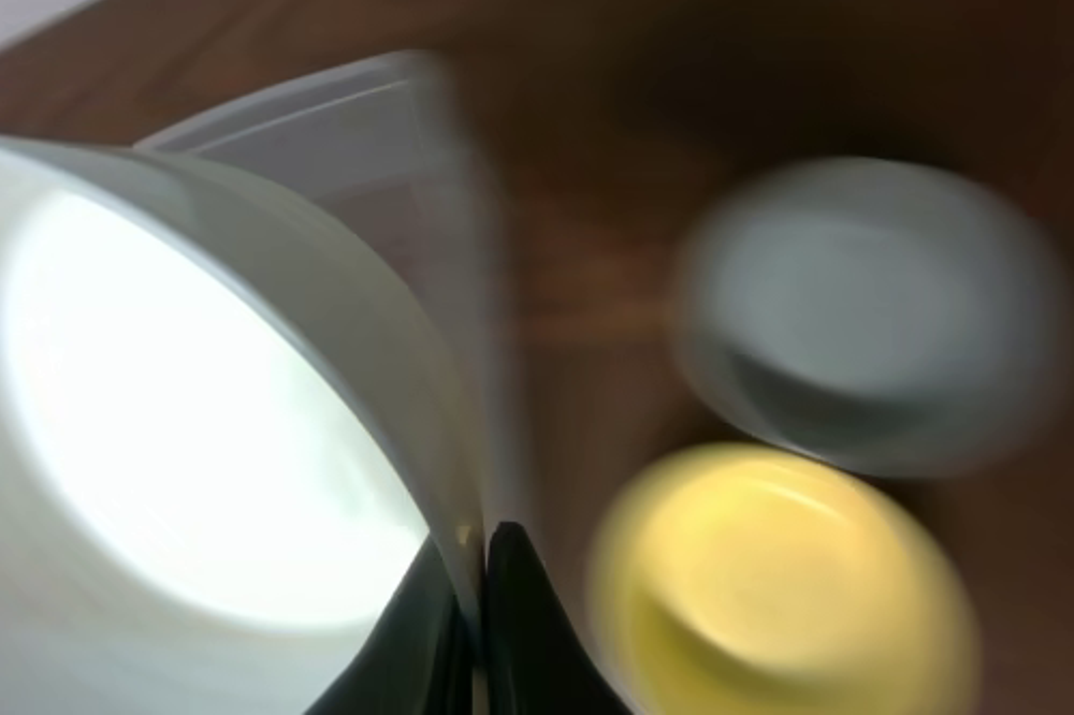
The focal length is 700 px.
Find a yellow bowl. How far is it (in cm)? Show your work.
Pixel: (780, 606)
Endpoints: (589, 579), (956, 579)
Span in the image = 956 - 589 = 367 px
Actual span ≈ 14.8 cm
Depth = focal length * actual span / span in the image = 700 * 14.8 / 367 = 28.2 cm
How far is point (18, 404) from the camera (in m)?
0.15
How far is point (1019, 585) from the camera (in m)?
0.27
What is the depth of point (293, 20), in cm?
45.0
